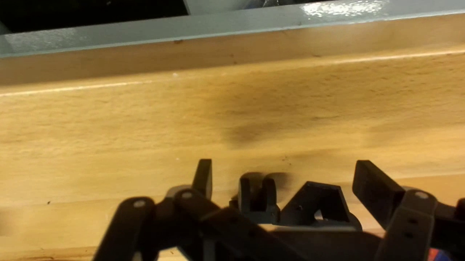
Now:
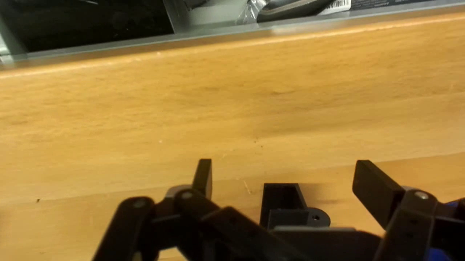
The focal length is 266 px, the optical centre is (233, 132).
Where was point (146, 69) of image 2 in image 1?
[159, 92]
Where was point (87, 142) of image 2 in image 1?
[94, 159]
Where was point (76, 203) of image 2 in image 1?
[88, 205]
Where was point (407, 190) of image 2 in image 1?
on the gripper
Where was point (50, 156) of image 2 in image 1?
[54, 169]
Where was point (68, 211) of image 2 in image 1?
[81, 211]
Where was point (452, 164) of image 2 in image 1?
out of view
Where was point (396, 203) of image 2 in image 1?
on the gripper
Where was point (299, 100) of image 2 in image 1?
[343, 124]
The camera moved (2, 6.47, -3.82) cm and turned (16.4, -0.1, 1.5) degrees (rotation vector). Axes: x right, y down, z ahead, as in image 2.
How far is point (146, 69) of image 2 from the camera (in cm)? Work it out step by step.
In image 1: (159, 92)
Lens distortion: small
Corrected for the turn = (159, 92) rotated by (-16.4, 0.1, -1.5) degrees = (160, 171)
Disparity in y = 171 − 69 = 102 px
Pixels from centre = 171 − 132 = 39 px
Depth = (focal length × move down − pixels from centre × move ahead) ÷ disparity = (266 × 6.47 − 39 × (-3.82)) ÷ 102 = (1721.02 − (-148.98)) ÷ 102 = 1870 ÷ 102 = 18.3 cm
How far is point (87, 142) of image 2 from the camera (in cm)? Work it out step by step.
In image 1: (94, 159)
Lens distortion: small
Corrected for the turn = (94, 159) rotated by (-16.4, 0.1, -1.5) degrees = (86, 245)
Disparity in y = 245 − 142 = 103 px
Pixels from centre = 245 − 132 = 113 px
Depth = (focal length × move down − pixels from centre × move ahead) ÷ disparity = (266 × 6.47 − 113 × (-3.82)) ÷ 103 = (1721.02 − (-431.66)) ÷ 103 = 2152.68 ÷ 103 = 20.9 cm
